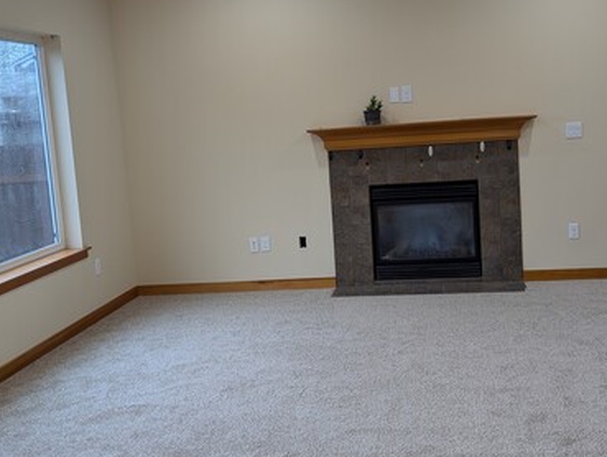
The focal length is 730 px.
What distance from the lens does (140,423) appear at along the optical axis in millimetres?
3338

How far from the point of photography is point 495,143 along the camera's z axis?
16.8ft

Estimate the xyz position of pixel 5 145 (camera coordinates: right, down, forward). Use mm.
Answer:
(-1746, -493, 4399)

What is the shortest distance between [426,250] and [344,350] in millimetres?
1545

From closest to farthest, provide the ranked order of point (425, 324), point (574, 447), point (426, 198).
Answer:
1. point (574, 447)
2. point (425, 324)
3. point (426, 198)

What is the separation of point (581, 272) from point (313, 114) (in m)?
2.27

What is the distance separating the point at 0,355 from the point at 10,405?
441 millimetres

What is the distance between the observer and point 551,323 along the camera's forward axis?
168 inches

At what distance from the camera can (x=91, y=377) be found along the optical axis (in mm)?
3998

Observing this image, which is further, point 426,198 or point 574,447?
point 426,198

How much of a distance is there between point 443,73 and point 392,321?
1846 millimetres

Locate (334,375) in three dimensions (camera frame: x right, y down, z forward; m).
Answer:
(0.16, 0.74, 3.73)

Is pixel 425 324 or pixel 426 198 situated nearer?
pixel 425 324

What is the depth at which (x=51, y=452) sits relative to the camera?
10.2 ft

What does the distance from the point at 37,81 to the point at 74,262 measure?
46.8 inches

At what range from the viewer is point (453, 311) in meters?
4.69

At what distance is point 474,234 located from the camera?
527 cm

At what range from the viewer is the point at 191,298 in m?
5.57

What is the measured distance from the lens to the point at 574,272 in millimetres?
5195

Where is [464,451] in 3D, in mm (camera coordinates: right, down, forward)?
(619, 852, 2792)

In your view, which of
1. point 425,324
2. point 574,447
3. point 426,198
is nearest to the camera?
point 574,447

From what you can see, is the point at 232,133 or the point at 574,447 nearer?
the point at 574,447

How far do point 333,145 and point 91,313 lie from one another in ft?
6.67
